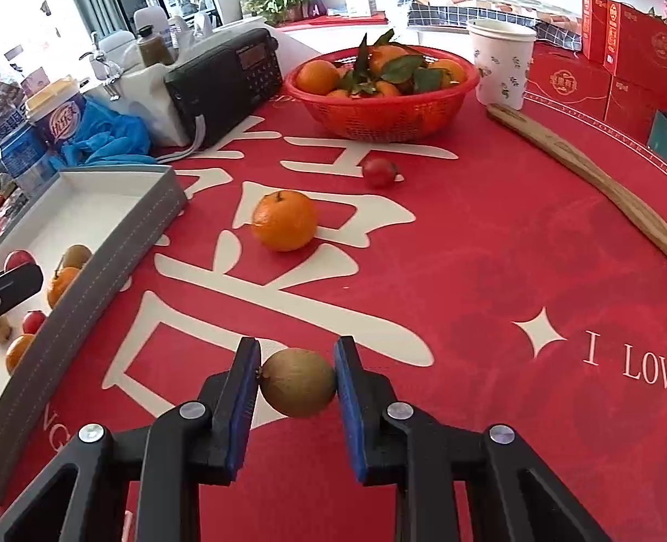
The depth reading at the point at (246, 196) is 24 centimeters.
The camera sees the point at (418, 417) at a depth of 8 centimeters.
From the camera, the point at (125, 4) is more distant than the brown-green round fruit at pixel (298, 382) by 140 centimeters.
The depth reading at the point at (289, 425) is 13 centimeters.
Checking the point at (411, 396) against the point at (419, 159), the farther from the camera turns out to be the point at (419, 159).
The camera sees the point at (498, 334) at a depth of 14 centimeters.
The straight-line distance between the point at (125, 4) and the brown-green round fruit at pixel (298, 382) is 281 centimeters.
